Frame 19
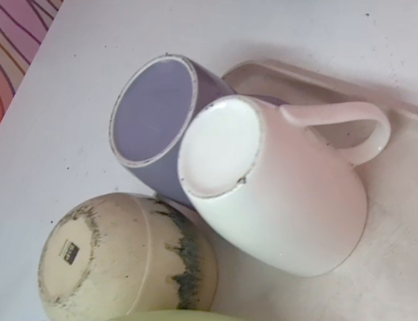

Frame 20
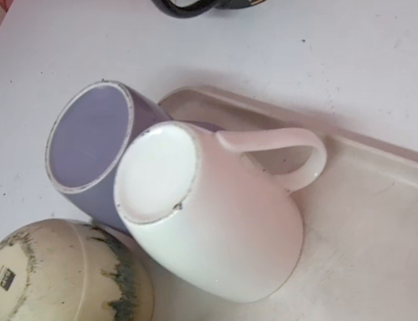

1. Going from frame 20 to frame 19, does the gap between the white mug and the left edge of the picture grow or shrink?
grow
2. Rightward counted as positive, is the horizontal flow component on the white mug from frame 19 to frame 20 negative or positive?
negative
